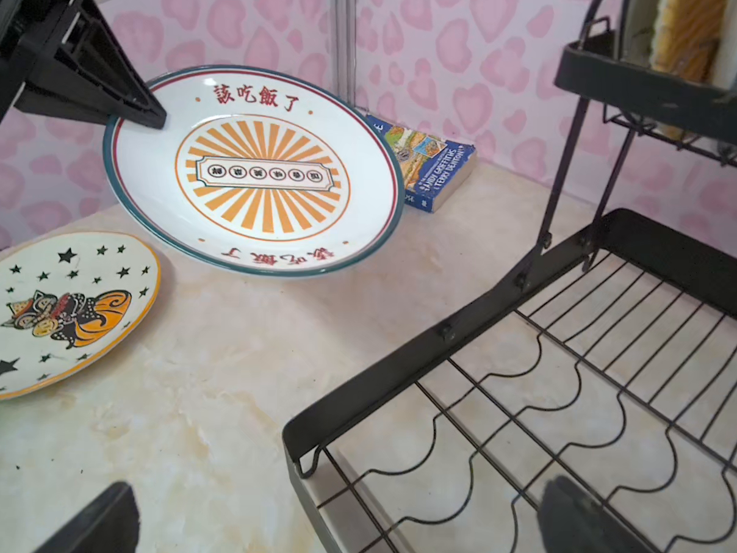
**Question:** how far is the dish rack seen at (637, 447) in front of gripper along the direction its pointing
**Answer:** 15.9 cm

**Question:** Should the end effector go left or right so it's aligned with the dish rack?
**Answer:** Right

